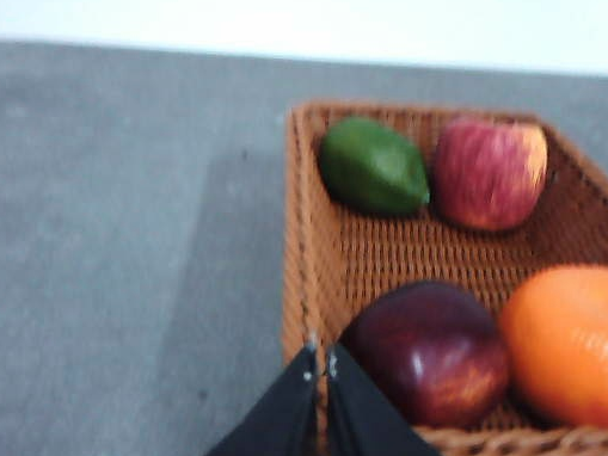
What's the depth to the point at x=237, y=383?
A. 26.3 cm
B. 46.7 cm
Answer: A
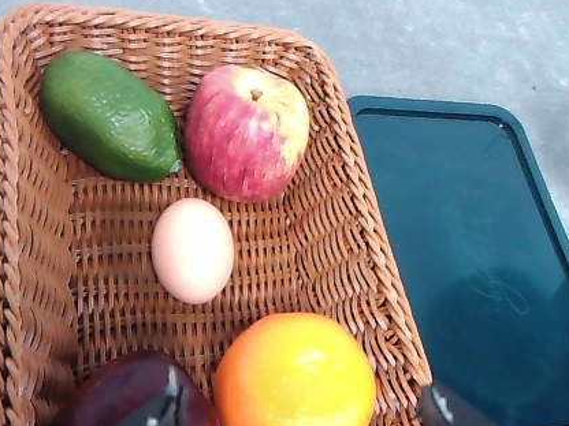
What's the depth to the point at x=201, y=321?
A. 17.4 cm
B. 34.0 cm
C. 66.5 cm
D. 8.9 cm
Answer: B
